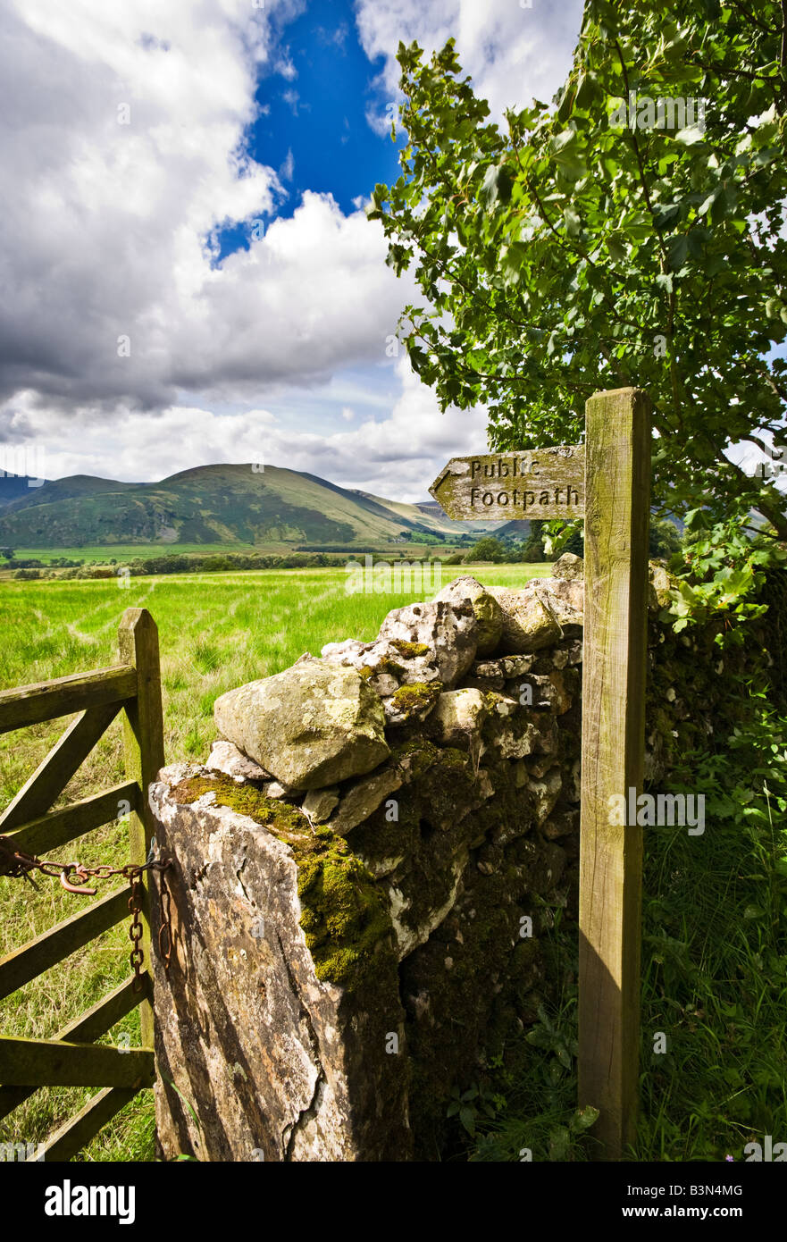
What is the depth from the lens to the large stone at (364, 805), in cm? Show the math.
Edges: (329, 828), (393, 767)
Physical span across the line of sight ≈ 37.6 cm
Span in pixels = √((393 − 329)² + (828 − 767)²) = 88 px
Focal length ≈ 540 px
Depth = focal length × physical span ÷ span in pixels = 540 × 37.6 ÷ 88 = 230.7 cm
